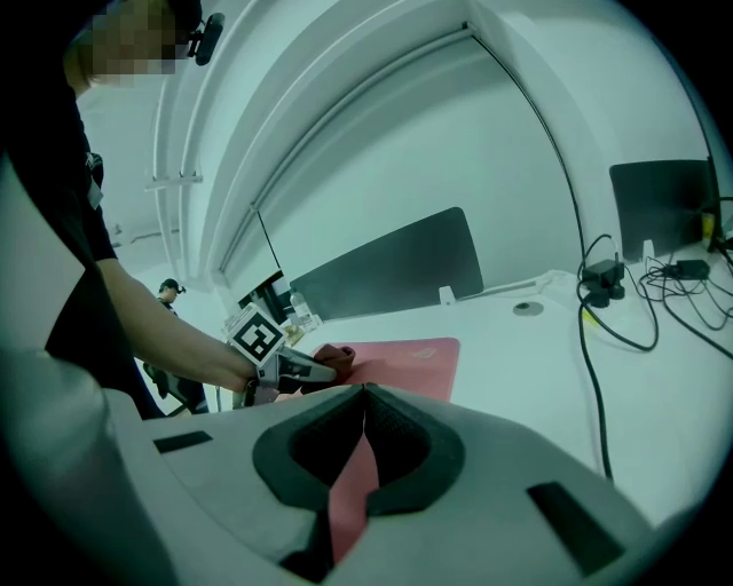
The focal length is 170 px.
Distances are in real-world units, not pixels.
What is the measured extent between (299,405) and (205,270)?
11.263ft

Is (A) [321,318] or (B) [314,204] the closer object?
(A) [321,318]

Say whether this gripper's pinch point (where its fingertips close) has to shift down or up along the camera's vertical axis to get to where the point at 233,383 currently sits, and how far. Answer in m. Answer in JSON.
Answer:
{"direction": "down", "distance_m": 0.077}

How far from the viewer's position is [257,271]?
1.62 meters

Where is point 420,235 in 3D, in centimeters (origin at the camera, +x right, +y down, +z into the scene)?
(15.0, -16.7, 44.6)

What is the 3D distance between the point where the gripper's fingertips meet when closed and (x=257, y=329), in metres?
0.18

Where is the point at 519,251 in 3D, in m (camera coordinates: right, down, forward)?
(0.587, -0.173, 0.524)

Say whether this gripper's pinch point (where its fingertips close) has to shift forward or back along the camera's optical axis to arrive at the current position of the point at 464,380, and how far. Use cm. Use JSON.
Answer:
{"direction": "forward", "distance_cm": 11.7}

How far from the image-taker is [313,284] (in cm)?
74.0

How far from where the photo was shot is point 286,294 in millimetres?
2110

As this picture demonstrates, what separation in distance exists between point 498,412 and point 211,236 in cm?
262.0

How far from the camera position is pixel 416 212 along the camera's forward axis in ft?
2.24

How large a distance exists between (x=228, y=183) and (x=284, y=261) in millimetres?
843

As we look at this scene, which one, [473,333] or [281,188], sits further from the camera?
[281,188]

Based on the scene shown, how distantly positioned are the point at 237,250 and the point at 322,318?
1707mm

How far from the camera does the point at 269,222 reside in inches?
48.46

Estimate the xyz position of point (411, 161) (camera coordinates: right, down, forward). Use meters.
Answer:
(0.193, -0.563, 0.607)

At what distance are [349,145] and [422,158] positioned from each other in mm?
381

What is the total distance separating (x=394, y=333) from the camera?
45.6cm

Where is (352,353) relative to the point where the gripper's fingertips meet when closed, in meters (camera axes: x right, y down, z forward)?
(-0.019, 0.059, 0.225)

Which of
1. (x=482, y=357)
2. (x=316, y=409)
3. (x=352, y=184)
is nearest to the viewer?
(x=316, y=409)

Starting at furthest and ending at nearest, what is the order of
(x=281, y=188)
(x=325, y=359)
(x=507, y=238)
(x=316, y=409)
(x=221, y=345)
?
(x=281, y=188)
(x=507, y=238)
(x=325, y=359)
(x=221, y=345)
(x=316, y=409)

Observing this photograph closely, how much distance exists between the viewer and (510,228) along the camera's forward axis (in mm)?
516

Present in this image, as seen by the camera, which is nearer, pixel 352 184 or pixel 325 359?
pixel 325 359

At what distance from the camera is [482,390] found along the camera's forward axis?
19.2 centimetres

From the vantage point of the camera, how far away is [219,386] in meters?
0.20

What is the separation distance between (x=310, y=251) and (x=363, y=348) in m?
0.86
